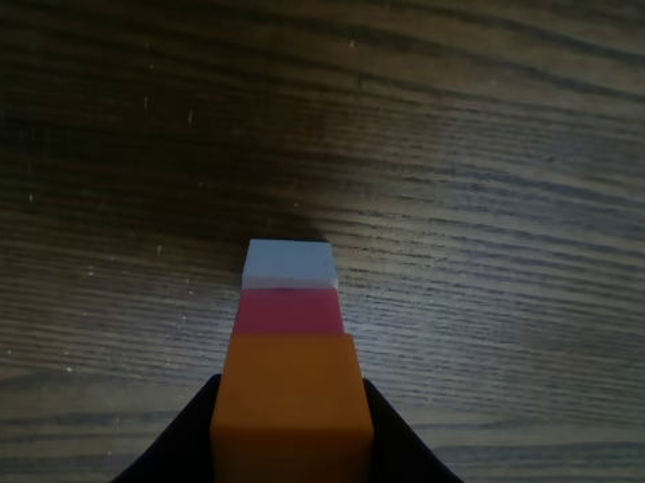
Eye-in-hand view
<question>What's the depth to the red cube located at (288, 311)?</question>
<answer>~0.101 m</answer>
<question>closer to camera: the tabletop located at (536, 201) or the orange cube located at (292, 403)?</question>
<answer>The orange cube</answer>
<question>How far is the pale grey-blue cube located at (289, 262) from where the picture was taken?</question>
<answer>~0.123 m</answer>
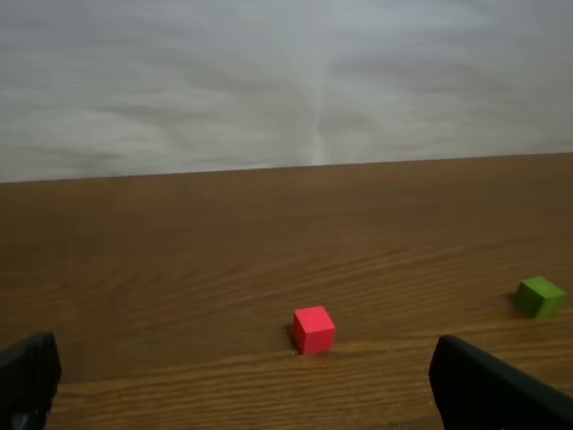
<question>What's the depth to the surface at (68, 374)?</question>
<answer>~0.280 m</answer>
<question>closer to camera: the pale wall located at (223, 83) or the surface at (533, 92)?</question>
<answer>The pale wall located at (223, 83)</answer>
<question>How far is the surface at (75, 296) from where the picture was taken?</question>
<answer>~0.354 m</answer>
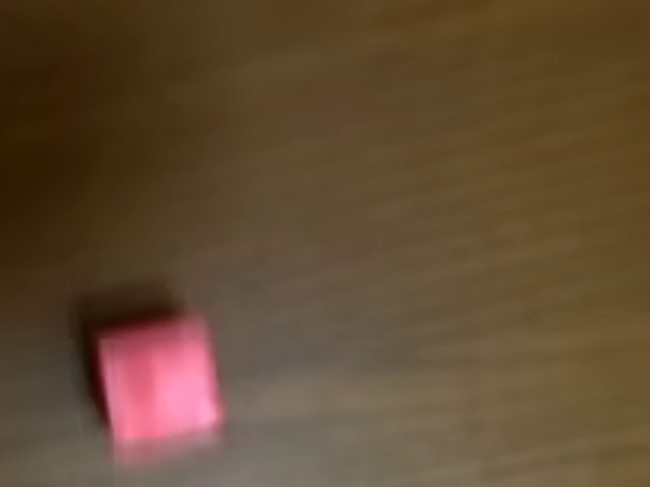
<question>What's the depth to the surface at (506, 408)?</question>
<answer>~0.314 m</answer>
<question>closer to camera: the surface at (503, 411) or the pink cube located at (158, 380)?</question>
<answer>The pink cube located at (158, 380)</answer>
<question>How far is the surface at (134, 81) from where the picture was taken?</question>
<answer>~0.293 m</answer>
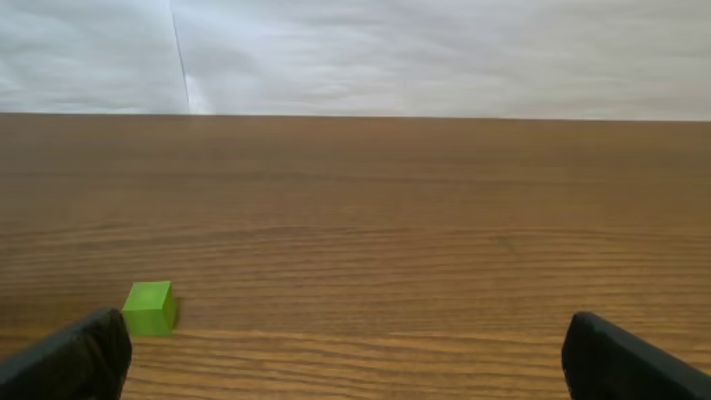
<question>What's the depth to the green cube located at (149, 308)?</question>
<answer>~0.291 m</answer>
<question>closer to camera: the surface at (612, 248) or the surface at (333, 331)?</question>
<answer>The surface at (333, 331)</answer>
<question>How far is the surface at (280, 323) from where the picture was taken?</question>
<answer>~0.317 m</answer>
